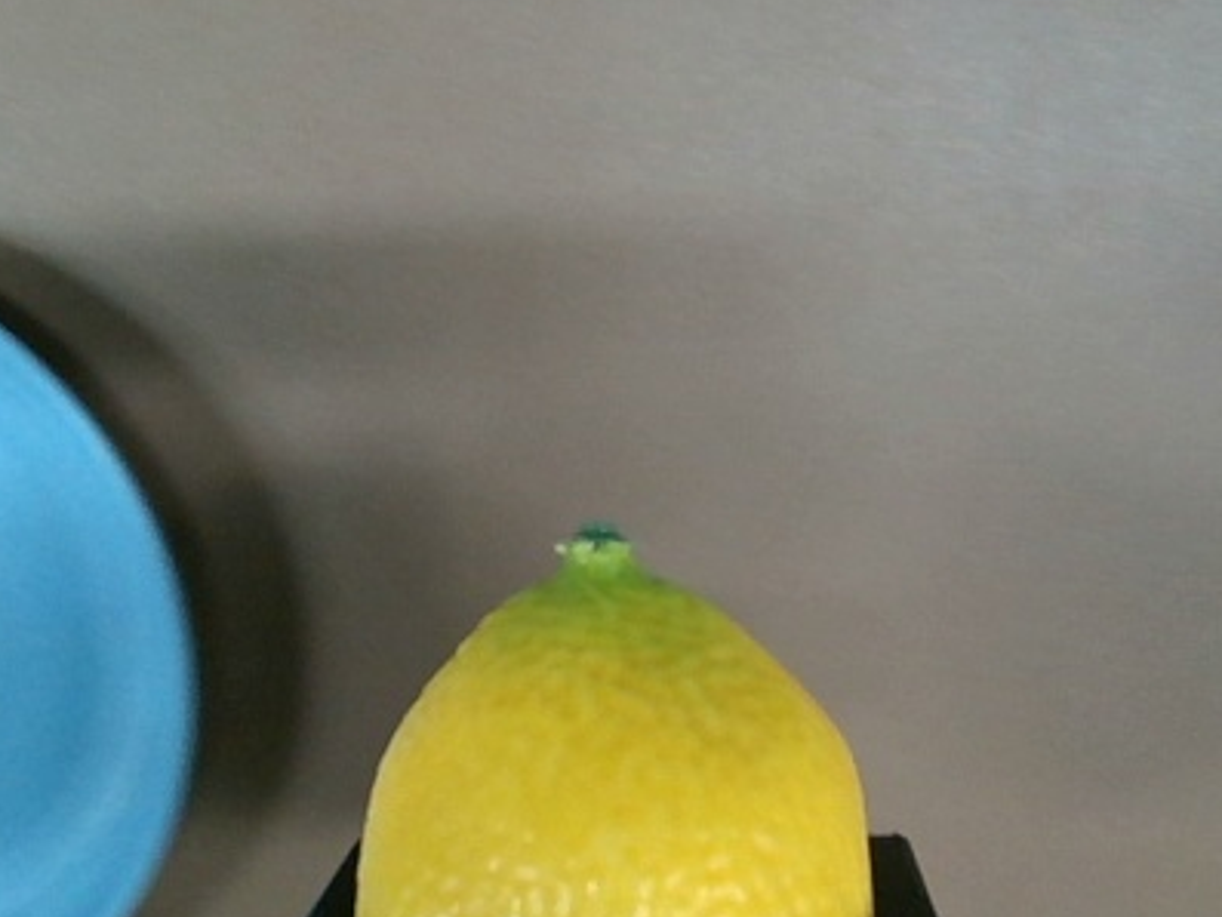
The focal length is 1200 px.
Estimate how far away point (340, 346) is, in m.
0.262
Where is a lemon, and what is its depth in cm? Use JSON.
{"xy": [614, 872], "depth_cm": 11.0}
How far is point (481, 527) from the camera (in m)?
0.271
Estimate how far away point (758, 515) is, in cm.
27.2
